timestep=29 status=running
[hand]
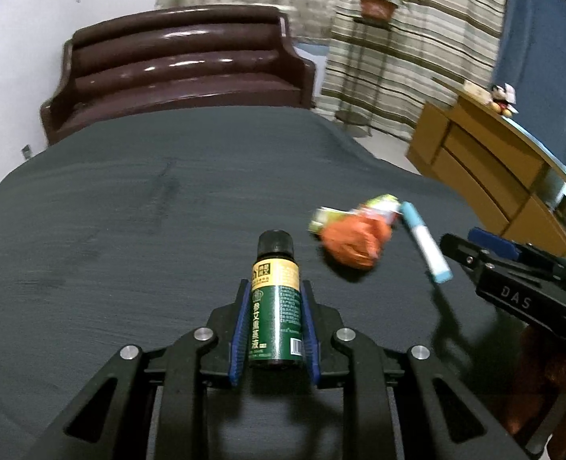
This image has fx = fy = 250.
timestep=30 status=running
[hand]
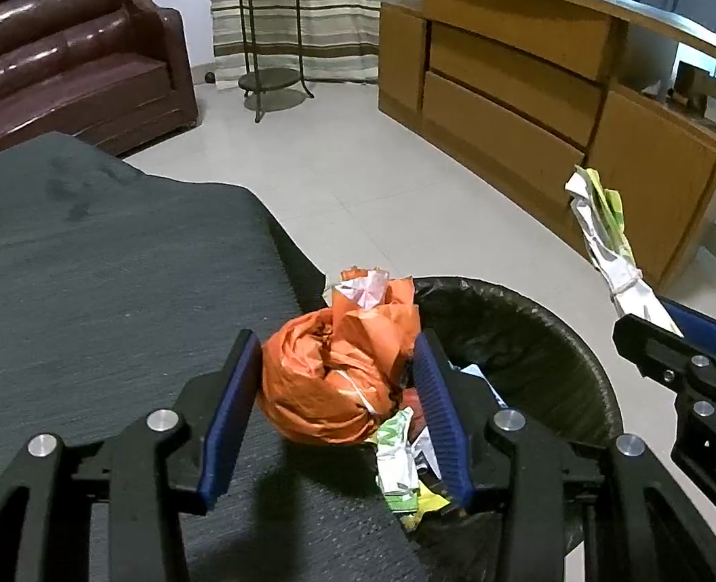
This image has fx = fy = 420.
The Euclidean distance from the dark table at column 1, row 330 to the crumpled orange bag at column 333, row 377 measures 19 centimetres.
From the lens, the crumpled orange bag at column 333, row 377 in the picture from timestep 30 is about 11 centimetres away.
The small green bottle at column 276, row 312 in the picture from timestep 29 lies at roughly 10 centimetres from the camera.
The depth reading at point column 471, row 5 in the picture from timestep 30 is 93 centimetres.
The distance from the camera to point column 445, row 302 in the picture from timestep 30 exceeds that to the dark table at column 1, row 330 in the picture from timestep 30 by 18 centimetres.
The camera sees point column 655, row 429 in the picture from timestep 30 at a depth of 68 centimetres.
